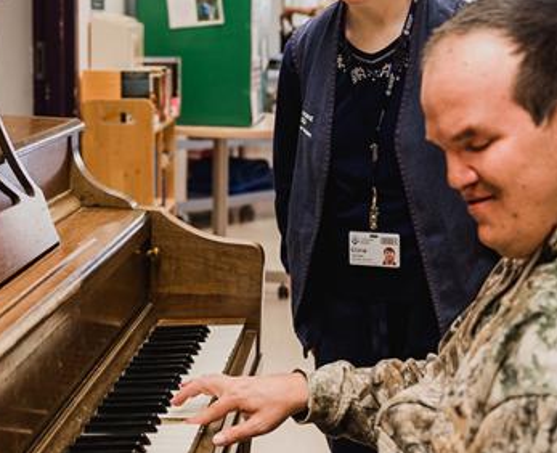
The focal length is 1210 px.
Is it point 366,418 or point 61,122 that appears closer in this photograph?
point 366,418

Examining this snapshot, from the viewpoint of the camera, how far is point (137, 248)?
2.38 metres

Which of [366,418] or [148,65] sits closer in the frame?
[366,418]

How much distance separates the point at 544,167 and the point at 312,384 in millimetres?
690

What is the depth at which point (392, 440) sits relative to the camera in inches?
63.7

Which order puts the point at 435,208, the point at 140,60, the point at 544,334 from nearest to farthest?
the point at 544,334
the point at 435,208
the point at 140,60

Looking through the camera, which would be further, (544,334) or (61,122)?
(61,122)

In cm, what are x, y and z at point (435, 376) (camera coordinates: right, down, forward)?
(21, 20, 166)

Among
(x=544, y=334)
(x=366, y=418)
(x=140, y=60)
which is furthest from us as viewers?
(x=140, y=60)

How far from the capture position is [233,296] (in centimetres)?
252

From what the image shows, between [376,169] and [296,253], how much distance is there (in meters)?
0.25

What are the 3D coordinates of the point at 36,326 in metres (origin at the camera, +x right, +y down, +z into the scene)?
(-0.33, 0.14, 1.65)

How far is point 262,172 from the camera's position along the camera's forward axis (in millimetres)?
8150

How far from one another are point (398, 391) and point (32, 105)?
3.03 m

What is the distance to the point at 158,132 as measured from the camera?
16.7 ft

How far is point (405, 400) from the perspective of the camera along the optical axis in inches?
64.3

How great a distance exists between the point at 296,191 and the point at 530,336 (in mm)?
1405

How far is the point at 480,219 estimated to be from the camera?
4.33ft

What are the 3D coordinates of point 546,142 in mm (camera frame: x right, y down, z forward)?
(278, -88, 1266)

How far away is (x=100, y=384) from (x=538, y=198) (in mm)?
966

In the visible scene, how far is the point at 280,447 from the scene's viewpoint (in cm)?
408

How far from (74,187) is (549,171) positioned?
1.48 meters

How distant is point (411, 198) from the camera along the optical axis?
94.7 inches
